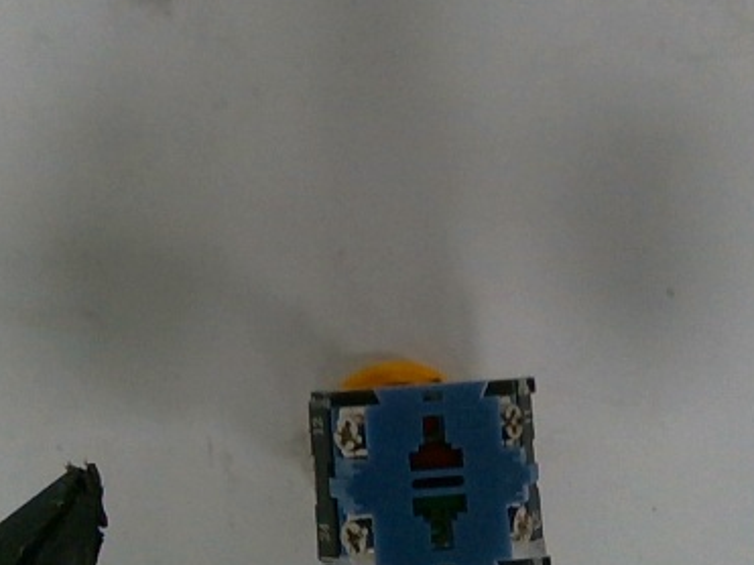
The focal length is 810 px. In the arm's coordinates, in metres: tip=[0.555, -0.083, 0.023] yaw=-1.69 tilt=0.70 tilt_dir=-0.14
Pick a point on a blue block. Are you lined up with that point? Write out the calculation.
Blue block: pixel (429, 482)
Where the gripper would land if it went straight down: (402, 470)
Offset right in the image ≈ 0.004 m
Offset up in the image ≈ -0.002 m
Image right, in the arm's axes = (cos(yaw), sin(yaw)) = (cos(-1.69), sin(-1.69)) = (-0.119, -0.993)
Image up, in the arm's axes = (-sin(yaw), cos(yaw)) = (0.993, -0.119)
Move = offset right · image right + offset up · image up = 0.004 · (-0.119, -0.993) + (-0.002) · (0.993, -0.119) = (-0.002, -0.004) m
New position = tip + move = (0.555, -0.083) + (-0.002, -0.004) = (0.553, -0.087) m
Length of the move = √((-0.002)² + (-0.004)²) = 0.004 m
Lined up (within 0.02 m)? 0.004 < 0.02, so yes
